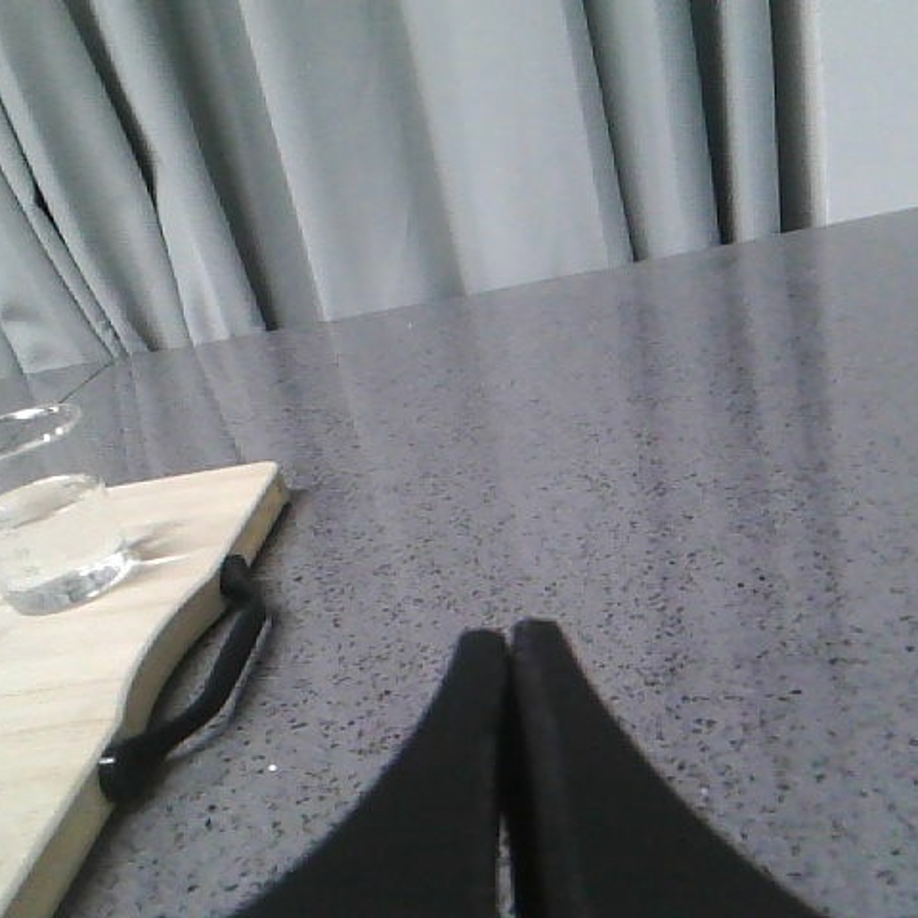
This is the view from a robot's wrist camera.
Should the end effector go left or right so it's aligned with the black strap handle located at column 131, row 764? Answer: left
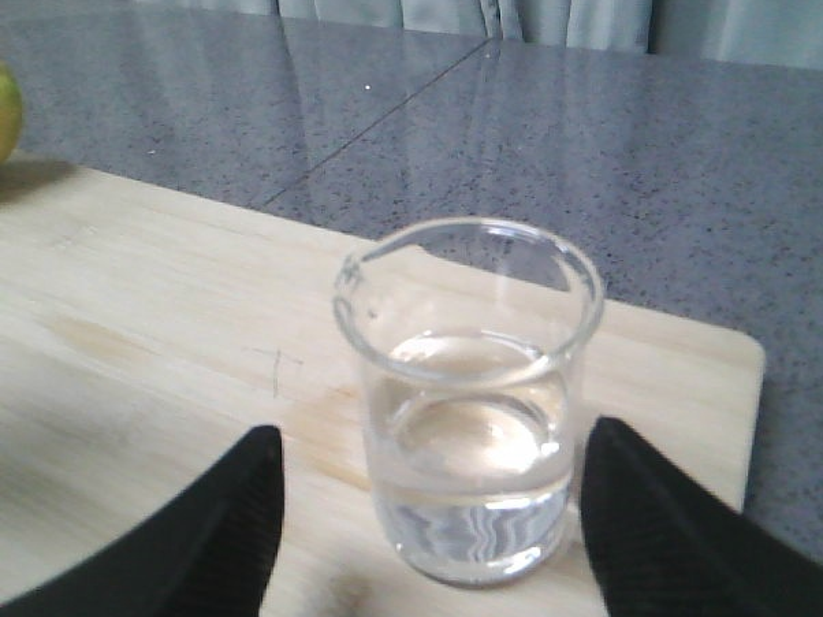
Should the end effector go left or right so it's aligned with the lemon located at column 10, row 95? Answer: left
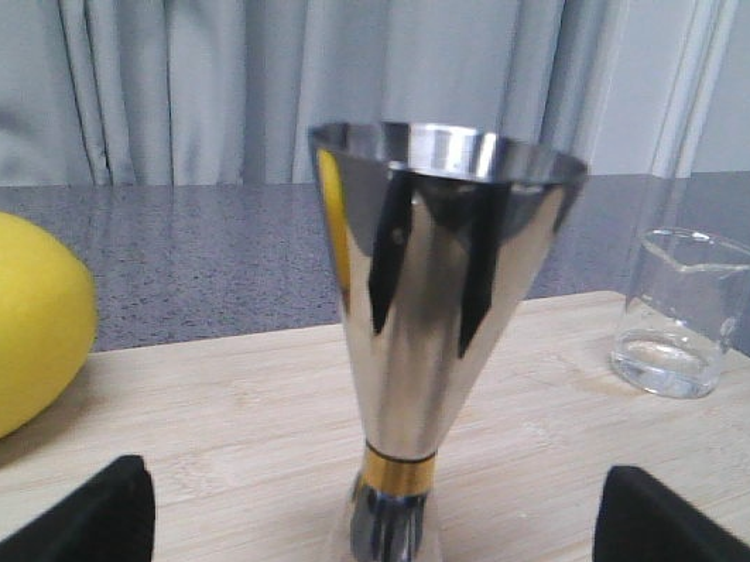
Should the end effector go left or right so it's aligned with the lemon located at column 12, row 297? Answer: left
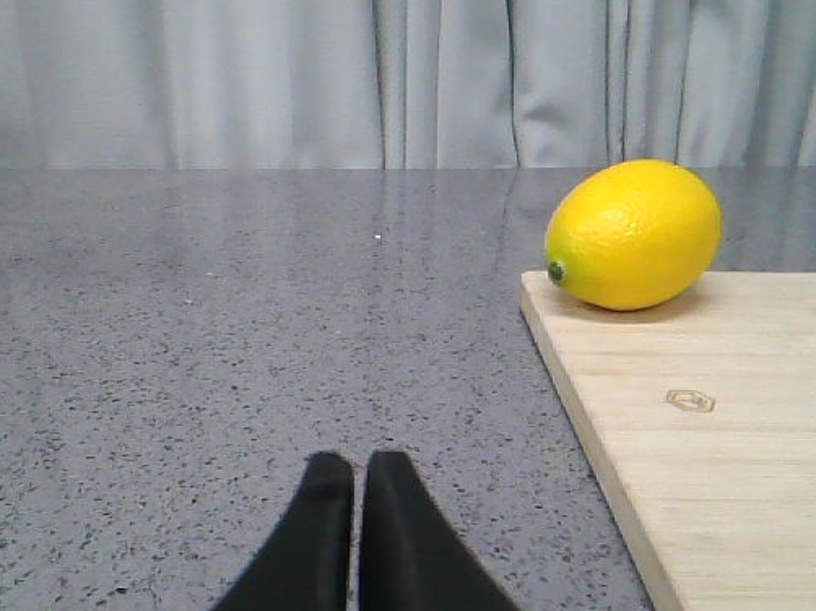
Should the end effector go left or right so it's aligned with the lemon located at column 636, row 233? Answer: right
